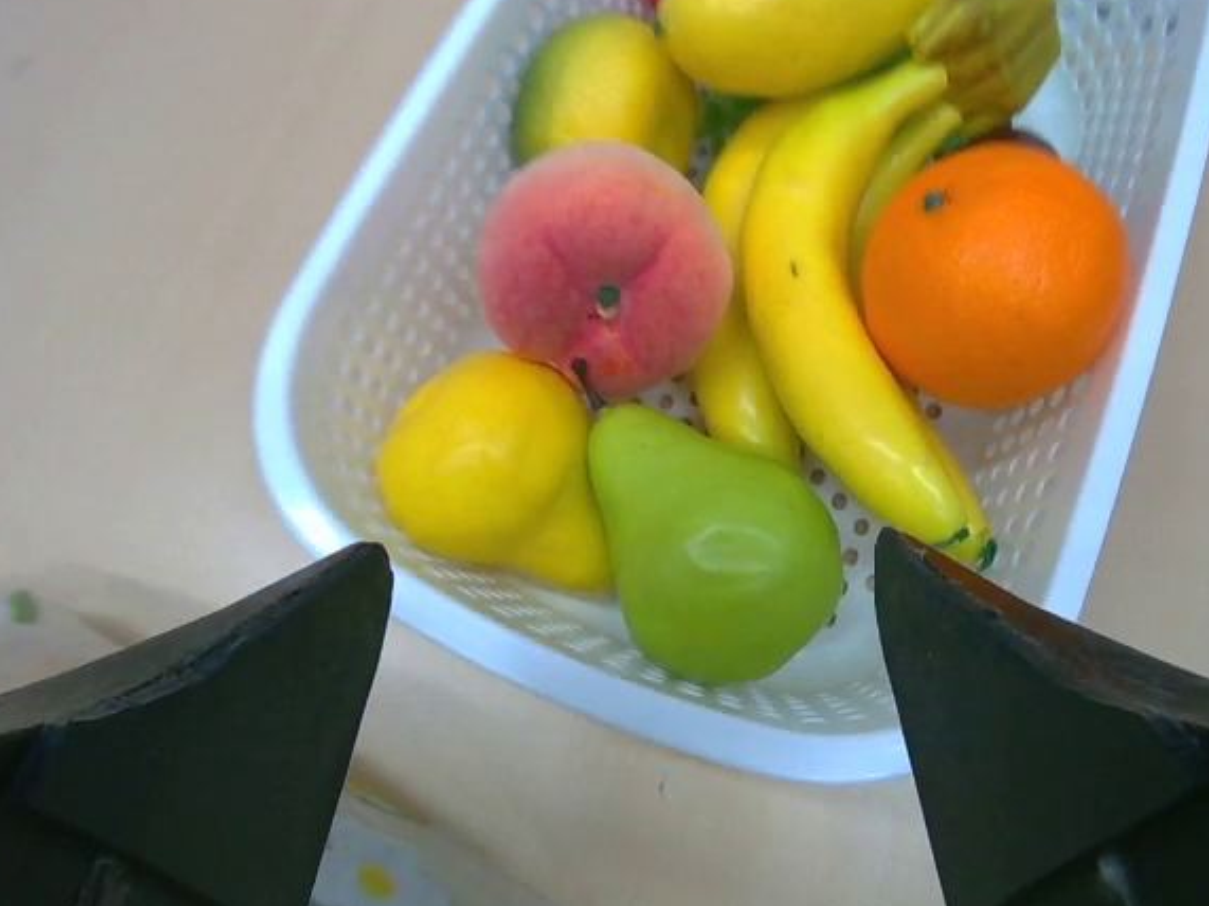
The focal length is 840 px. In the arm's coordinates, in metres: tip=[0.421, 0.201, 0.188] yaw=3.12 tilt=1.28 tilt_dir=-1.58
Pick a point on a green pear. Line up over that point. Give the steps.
Green pear: at (708, 538)
Spot straight below the gripper: (652, 649)
Error right in the picture ≈ 0.015 m
Error up in the picture ≈ 0.026 m
Picture right, in the arm's axes = (cos(yaw), sin(yaw)) = (cos(3.12), sin(3.12)) = (-1.000, 0.022)
Picture up, in the arm's axes = (-sin(yaw), cos(yaw)) = (-0.022, -1.000)
Move = error right × picture right + error up × picture up = 0.015 × (-1.000, 0.022) + 0.026 × (-0.022, -1.000) = (-0.016, -0.026) m
Goal = tip + move = (0.421, 0.201) + (-0.016, -0.026) = (0.405, 0.175) m
Length of the move = √((-0.016)² + (-0.026)²) = 0.031 m
Already lined up (within 0.02 m)? 0.031 ≥ 0.02, so no
